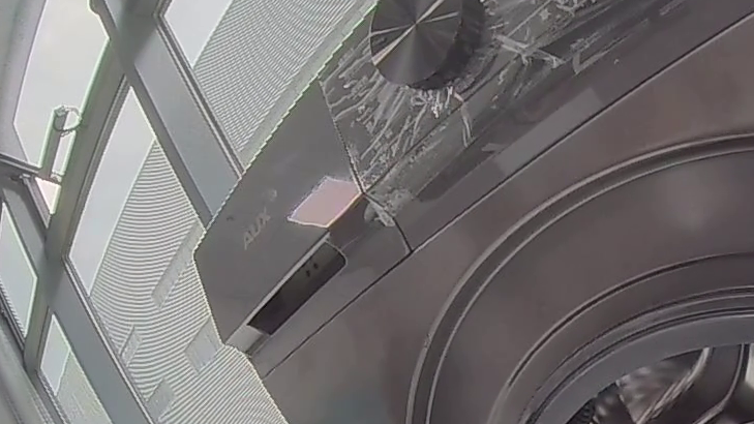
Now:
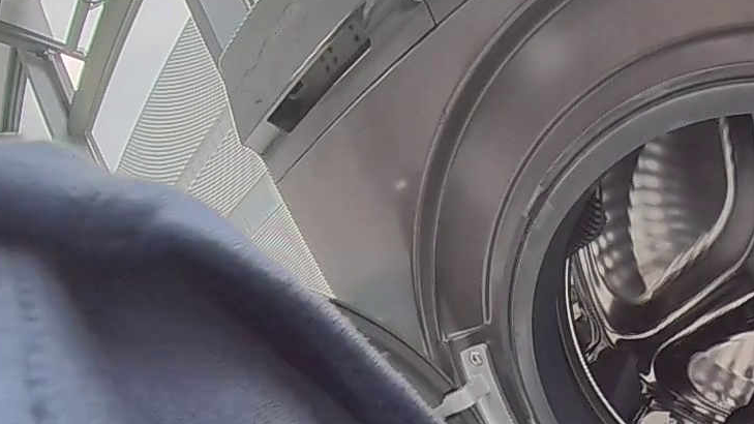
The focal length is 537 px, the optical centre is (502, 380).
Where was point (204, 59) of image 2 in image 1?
[172, 182]
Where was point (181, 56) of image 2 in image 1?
[149, 177]
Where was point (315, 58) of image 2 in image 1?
[290, 272]
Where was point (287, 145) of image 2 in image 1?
[270, 346]
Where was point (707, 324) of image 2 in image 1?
out of view
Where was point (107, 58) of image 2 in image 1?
[80, 185]
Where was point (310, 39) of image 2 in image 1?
[283, 253]
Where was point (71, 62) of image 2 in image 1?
[46, 186]
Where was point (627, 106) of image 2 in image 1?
[610, 337]
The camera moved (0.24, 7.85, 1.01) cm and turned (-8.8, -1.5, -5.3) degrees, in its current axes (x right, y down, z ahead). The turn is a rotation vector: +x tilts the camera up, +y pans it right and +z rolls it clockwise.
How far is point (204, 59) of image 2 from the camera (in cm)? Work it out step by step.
Match in image 1: (172, 182)
Lens distortion: too large to triangulate
Depth by eye: about 141.1 cm
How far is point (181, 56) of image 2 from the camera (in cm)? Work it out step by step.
Match in image 1: (149, 177)
Lens distortion: too large to triangulate
Depth by eye: about 146.6 cm
